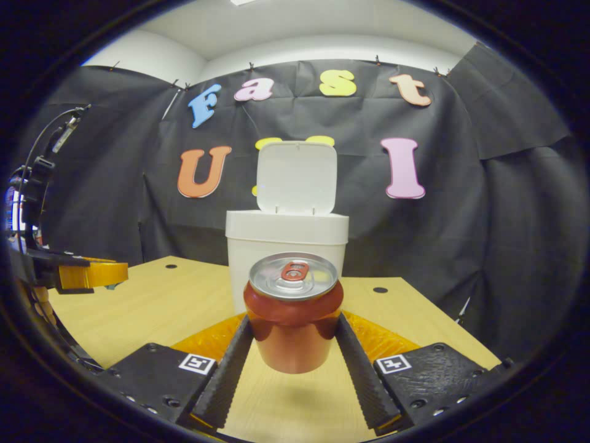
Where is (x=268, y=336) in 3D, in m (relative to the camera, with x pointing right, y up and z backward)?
(-0.017, -0.083, -0.104)

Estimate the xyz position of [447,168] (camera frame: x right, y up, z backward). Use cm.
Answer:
(65.4, 26.6, -62.8)

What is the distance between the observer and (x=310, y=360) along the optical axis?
0.111 m

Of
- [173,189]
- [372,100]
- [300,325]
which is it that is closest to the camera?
[300,325]

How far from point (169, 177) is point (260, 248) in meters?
0.941

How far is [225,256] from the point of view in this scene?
83.8 cm

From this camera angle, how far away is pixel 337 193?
0.761m

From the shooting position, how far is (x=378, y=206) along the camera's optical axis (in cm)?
71.4

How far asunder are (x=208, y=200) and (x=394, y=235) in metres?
0.836

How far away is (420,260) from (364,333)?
769 mm

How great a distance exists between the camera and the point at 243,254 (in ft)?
0.966

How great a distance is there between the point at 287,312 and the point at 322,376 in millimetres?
283

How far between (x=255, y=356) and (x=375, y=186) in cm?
73.7

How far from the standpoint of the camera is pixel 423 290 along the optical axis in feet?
2.214

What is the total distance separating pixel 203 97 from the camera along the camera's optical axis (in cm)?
92.1

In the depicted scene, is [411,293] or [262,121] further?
[262,121]

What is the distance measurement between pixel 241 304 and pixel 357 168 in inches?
27.40

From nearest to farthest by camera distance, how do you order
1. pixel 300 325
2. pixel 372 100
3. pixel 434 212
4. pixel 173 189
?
pixel 300 325, pixel 434 212, pixel 372 100, pixel 173 189

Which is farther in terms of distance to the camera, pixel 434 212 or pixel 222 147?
pixel 222 147

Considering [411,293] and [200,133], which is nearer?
[411,293]

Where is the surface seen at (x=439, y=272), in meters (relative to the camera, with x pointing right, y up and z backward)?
(0.627, -0.245, -0.650)

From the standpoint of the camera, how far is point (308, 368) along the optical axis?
0.380 ft

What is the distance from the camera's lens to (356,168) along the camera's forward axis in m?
0.747
